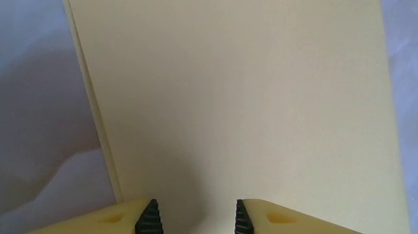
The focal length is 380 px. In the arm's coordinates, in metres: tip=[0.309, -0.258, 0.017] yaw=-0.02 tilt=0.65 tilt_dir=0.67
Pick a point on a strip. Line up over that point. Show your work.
Strip: pixel (227, 35)
Spot straight below the gripper: (184, 209)
Error right in the picture ≈ 0.012 m
Error up in the picture ≈ 0.044 m
Picture right, in the arm's axes = (cos(yaw), sin(yaw)) = (cos(-0.02), sin(-0.02)) = (1.000, -0.020)
Picture up, in the arm's axes = (-sin(yaw), cos(yaw)) = (0.020, 1.000)
Move = error right · picture right + error up · picture up = 0.012 · (1.000, -0.020) + 0.044 · (0.020, 1.000) = (0.013, 0.044) m
Goal = tip + move = (0.309, -0.258) + (0.013, 0.044) = (0.322, -0.214) m
Distance to move = √(0.013² + 0.044²) = 0.046 m
Lined up before moving (within 0.02 m)? 0.046 ≥ 0.02, so no
